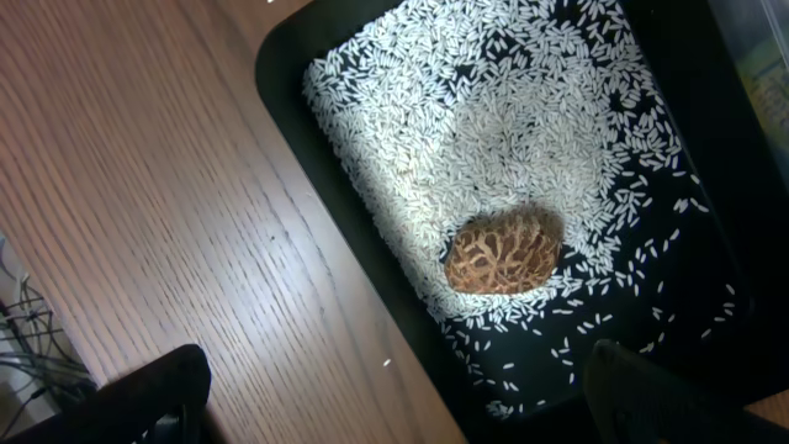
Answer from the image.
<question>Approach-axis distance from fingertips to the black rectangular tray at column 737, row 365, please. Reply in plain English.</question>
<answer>Along the gripper's pointing direction, the black rectangular tray lies ahead of the fingertips by 9.5 cm.</answer>
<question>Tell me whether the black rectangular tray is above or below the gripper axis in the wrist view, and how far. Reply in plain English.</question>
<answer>In the wrist camera image, the vertical offset of the black rectangular tray from the gripper's pointing line is 9.8 cm down.</answer>
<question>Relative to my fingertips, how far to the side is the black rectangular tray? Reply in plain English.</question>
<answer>Lining my fingers up with the black rectangular tray takes a sideways move of 19.2 cm right.</answer>
